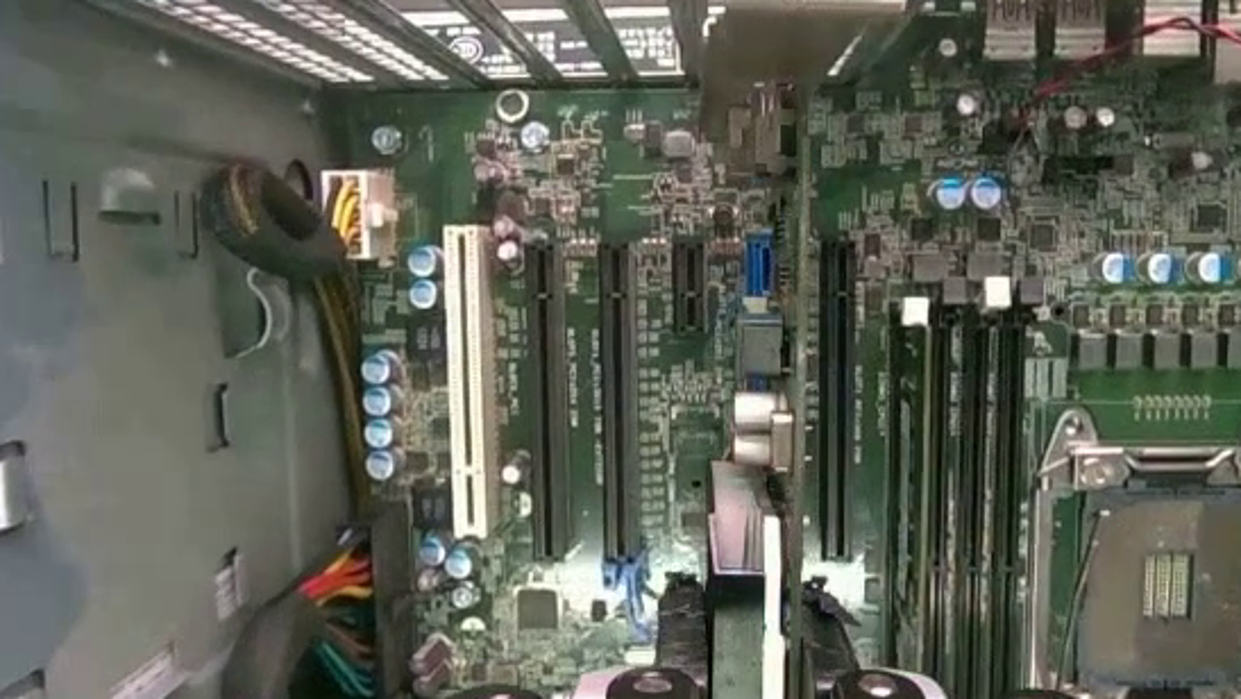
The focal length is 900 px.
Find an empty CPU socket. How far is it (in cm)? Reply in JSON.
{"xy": [1174, 566], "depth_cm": 25.4}
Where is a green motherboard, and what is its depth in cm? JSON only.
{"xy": [665, 237], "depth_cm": 25.1}
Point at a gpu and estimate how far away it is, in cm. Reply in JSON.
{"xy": [743, 566], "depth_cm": 13.3}
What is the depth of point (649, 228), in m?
0.25
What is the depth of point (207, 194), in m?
0.19
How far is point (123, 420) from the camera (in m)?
0.17
